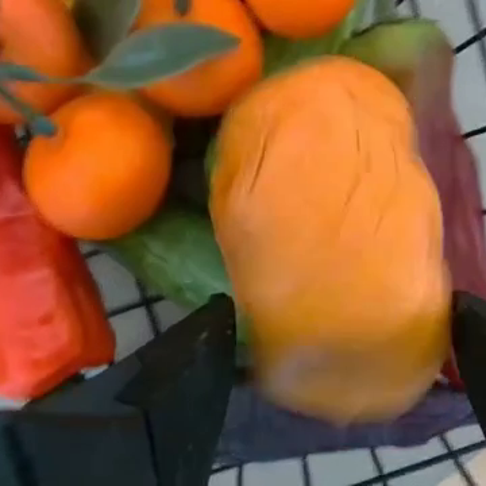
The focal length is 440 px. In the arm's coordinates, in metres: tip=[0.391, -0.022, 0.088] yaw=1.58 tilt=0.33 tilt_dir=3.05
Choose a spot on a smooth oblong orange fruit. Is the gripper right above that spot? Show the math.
Smooth oblong orange fruit: pixel (331, 231)
Going straight down, the gripper lands at: (338, 316)
Gap right in the image ≈ -0.003 m
Gap up in the image ≈ 0.021 m
Image right, in the arm's axes = (cos(yaw), sin(yaw)) = (cos(1.58), sin(1.58)) = (-0.009, 1.000)
Image up, in the arm's axes = (-sin(yaw), cos(yaw)) = (-1.000, -0.009)
Move = gap right · image right + gap up · image up = -0.003 · (-0.009, 1.000) + 0.021 · (-1.000, -0.009) = (-0.021, -0.003) m
New position = tip + move = (0.391, -0.022) + (-0.021, -0.003) = (0.370, -0.025) m
Distance to move = √((-0.021)² + (-0.003)²) = 0.021 m
Lined up (within 0.02 m)? 0.021 ≥ 0.02, so no
